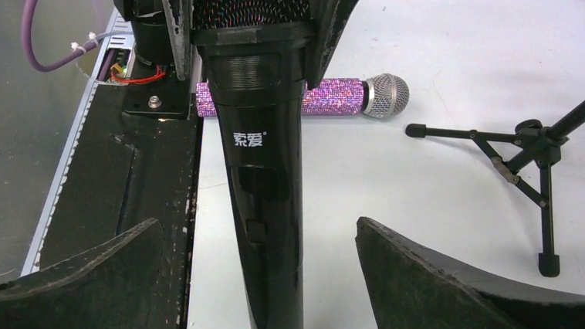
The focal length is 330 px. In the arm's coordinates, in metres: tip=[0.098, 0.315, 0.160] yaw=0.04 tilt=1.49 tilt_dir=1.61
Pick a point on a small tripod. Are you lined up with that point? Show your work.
Small tripod: pixel (540, 139)
Where the gripper would land if lowered vertically: (258, 227)
Offset right in the image ≈ 0.274 m
Offset up in the image ≈ 0.144 m
Image right, in the arm's axes = (cos(yaw), sin(yaw)) = (cos(0.04), sin(0.04)) = (0.999, 0.040)
Image up, in the arm's axes = (-sin(yaw), cos(yaw)) = (-0.040, 0.999)
Move = offset right * image right + offset up * image up = 0.274 * (0.999, 0.040) + 0.144 * (-0.040, 0.999) = (0.268, 0.155) m
Goal = tip + move = (0.098, 0.315) + (0.268, 0.155) = (0.366, 0.470) m
Length of the move = sqrt(0.268^2 + 0.155^2) = 0.310 m
Lined up (within 0.02 m)? 0.310 >= 0.02, so no
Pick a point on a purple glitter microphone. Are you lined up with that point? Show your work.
Purple glitter microphone: pixel (345, 96)
Where the gripper would land if lowered vertically: (258, 227)
Offset right in the image ≈ 0.103 m
Offset up in the image ≈ 0.219 m
Image right, in the arm's axes = (cos(yaw), sin(yaw)) = (cos(0.04), sin(0.04)) = (0.999, 0.040)
Image up, in the arm's axes = (-sin(yaw), cos(yaw)) = (-0.040, 0.999)
Move = offset right * image right + offset up * image up = 0.103 * (0.999, 0.040) + 0.219 * (-0.040, 0.999) = (0.094, 0.223) m
Goal = tip + move = (0.098, 0.315) + (0.094, 0.223) = (0.192, 0.538) m
Length of the move = sqrt(0.094^2 + 0.223^2) = 0.242 m
Lined up (within 0.02 m)? 0.242 >= 0.02, so no
